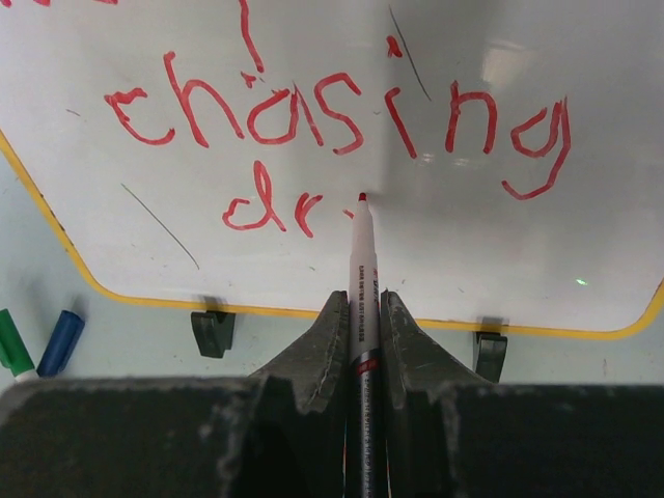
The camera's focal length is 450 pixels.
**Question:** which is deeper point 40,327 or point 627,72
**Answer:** Point 40,327 is further.

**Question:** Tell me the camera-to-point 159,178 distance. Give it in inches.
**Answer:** Estimated at 8.1 inches.

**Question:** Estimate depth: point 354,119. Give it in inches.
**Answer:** It's roughly 6.7 inches from the lens.

